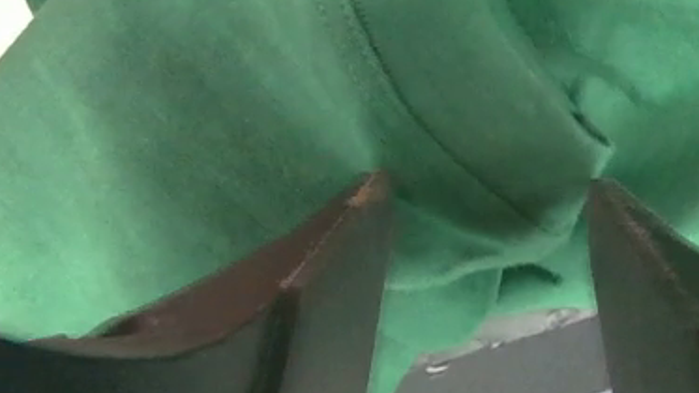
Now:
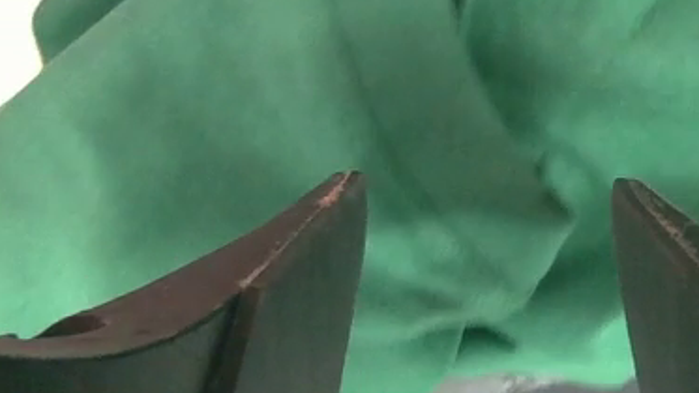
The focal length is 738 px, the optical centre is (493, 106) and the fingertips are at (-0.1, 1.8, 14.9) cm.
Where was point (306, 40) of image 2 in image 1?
out of view
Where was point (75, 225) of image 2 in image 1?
[78, 188]
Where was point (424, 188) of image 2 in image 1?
[443, 133]
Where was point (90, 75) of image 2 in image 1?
[77, 25]
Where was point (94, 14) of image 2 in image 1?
out of view
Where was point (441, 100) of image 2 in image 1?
[454, 33]
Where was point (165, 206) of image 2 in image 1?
[169, 161]
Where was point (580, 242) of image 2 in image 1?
[621, 166]
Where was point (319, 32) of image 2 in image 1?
out of view
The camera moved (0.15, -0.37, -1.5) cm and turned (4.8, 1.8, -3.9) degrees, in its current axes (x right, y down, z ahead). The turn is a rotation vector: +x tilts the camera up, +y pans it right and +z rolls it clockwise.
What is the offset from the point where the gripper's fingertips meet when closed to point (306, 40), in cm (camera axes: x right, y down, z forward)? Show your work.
Match in image 1: out of view, so can't triangulate
Depth by eye ≈ 14.7 cm
Right of the camera = (x - centre x) * depth / focal length = (306 - 493) * 14.7 / 738 = -3.7 cm
Down from the camera = (y - centre y) * depth / focal length = (40 - 106) * 14.7 / 738 = -1.3 cm
Offset = (right, down, depth) - fingertips = (-3.7, -1.3, 14.7) - (-0.1, 1.8, 14.9) = (-3.6, -3.1, -0.2) cm
Would the fingertips close on that exact spot? no
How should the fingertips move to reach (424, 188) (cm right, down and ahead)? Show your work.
Match in image 1: (443, 133)
Lens distortion: small
With the camera's turn undone = (443, 133) rotated by (-4.8, -1.8, 3.9) degrees = (415, 191)
Disparity in x = 415 - 424 = -9 px, too small to triangulate
Depth by eye ≈ 16.2 cm
Right of the camera = (x - centre x) * depth / focal length = (424 - 493) * 16.2 / 738 = -1.5 cm
Down from the camera = (y - centre y) * depth / focal length = (188 - 106) * 16.2 / 738 = 1.8 cm
Offset = (right, down, depth) - fingertips = (-1.5, 1.8, 16.2) - (-0.1, 1.8, 14.9) = (-1.4, 0.0, 1.3) cm
Would the fingertips close on that exact spot? maybe
